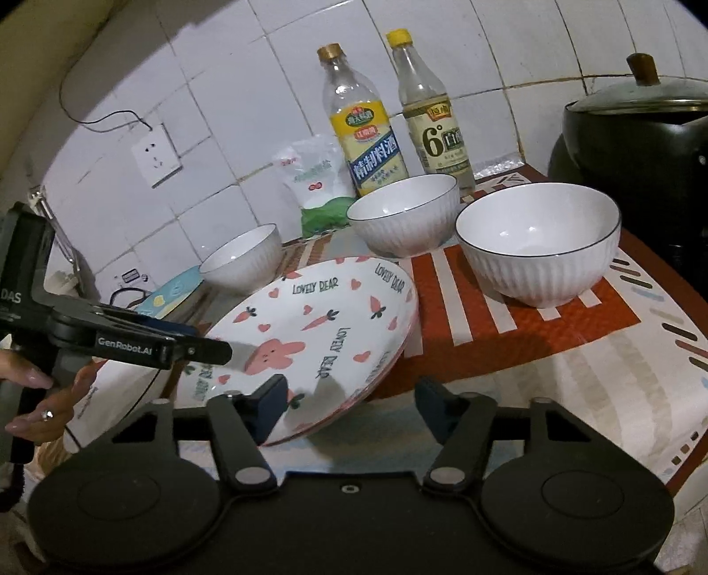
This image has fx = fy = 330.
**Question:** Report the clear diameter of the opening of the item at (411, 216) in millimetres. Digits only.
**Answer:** 112

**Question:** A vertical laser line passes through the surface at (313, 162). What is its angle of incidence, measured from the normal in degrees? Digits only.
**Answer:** 65

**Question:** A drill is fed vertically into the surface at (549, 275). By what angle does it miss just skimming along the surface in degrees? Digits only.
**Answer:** 17

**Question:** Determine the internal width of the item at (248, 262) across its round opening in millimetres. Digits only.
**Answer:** 110

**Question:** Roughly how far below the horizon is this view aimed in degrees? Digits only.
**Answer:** 28

